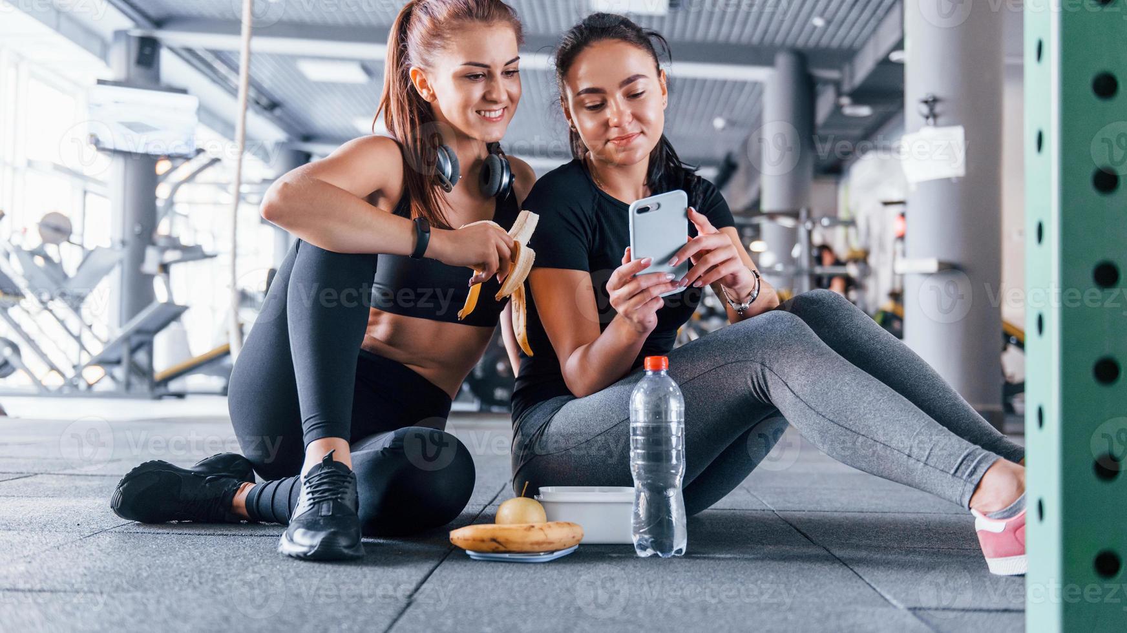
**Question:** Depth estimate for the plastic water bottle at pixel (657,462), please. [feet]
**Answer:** around 5.5 feet

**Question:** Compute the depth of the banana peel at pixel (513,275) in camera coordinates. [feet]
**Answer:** around 5.5 feet

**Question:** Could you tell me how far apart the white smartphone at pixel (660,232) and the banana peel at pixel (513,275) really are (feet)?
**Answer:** around 0.7 feet

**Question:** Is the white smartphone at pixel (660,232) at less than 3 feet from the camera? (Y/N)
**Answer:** N

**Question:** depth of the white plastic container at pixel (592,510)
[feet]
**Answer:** around 5.6 feet

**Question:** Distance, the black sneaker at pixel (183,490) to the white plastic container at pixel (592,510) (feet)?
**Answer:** around 2.0 feet

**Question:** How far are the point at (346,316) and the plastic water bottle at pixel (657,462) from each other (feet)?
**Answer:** around 1.5 feet

